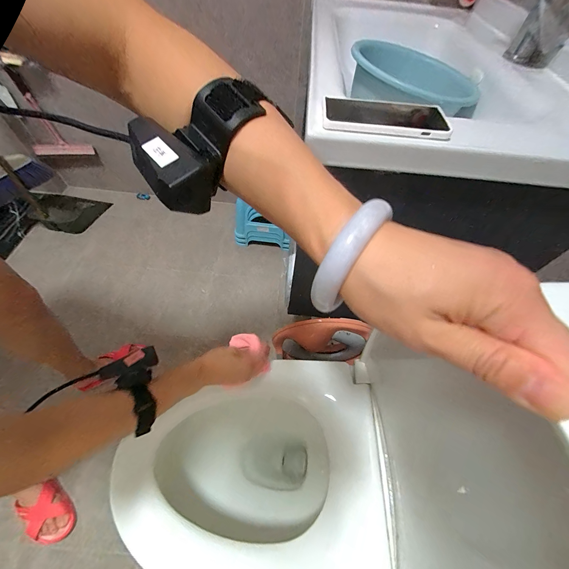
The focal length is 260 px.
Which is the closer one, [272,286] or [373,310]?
[373,310]

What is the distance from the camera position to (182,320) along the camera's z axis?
40.13 inches

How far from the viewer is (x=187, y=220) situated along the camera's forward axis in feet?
4.16

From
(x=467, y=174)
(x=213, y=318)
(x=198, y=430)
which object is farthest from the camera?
(x=213, y=318)

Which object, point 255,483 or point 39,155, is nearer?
point 255,483

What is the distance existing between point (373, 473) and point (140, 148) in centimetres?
55.4

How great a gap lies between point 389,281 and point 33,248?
1540 millimetres

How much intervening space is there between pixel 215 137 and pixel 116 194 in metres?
1.38

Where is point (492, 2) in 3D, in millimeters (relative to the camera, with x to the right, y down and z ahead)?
(525, -712, 663)

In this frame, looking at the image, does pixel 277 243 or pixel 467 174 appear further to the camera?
pixel 277 243

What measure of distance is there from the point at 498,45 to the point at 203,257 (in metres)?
1.12

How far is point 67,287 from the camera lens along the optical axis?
1096 millimetres

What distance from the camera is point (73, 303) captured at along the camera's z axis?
105.1 cm

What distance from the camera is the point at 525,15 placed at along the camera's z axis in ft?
1.89

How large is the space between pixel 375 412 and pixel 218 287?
2.602 feet

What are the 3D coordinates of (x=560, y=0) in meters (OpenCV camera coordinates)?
(0.475, -0.490, 0.452)

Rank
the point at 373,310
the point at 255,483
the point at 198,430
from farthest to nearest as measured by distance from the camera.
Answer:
1. the point at 198,430
2. the point at 255,483
3. the point at 373,310

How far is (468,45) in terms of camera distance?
1.972 feet

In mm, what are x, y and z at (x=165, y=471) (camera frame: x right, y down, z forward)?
(-255, 403, 564)

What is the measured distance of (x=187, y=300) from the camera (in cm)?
107.2

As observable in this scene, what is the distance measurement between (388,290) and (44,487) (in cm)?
106.4

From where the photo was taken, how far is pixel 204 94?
16.4 cm

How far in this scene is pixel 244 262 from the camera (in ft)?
3.83
